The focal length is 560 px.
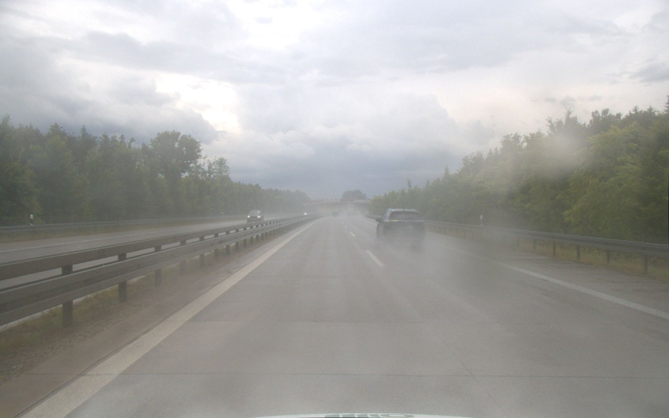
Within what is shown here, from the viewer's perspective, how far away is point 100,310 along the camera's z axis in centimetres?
878

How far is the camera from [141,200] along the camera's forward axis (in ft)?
182

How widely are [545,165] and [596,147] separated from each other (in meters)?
6.18

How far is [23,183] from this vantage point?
34.1 meters

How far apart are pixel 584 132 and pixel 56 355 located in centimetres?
2688

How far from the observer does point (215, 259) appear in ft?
55.3

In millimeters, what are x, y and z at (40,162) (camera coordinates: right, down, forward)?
(-20354, -2802, 38253)

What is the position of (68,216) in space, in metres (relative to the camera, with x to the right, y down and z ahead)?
(-19.52, 0.77, 40.47)

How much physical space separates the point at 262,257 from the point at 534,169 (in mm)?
17208

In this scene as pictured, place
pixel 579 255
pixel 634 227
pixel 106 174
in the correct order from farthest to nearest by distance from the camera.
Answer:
pixel 106 174
pixel 634 227
pixel 579 255

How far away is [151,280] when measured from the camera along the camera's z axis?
1194 centimetres

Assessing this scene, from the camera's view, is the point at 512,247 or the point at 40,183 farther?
the point at 40,183

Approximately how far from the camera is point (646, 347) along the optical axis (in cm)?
638

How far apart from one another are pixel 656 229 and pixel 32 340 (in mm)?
20013

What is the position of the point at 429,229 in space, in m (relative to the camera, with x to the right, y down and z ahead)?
(3.41, 0.85, 21.34)

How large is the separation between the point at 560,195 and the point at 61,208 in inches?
1300

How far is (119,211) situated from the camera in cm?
4910

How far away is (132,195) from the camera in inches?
2118

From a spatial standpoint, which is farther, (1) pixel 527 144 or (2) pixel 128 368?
(1) pixel 527 144

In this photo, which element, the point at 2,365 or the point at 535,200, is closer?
the point at 2,365

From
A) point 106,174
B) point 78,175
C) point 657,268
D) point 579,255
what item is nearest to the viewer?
point 657,268

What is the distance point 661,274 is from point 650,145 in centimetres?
901

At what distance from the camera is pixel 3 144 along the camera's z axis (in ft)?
105
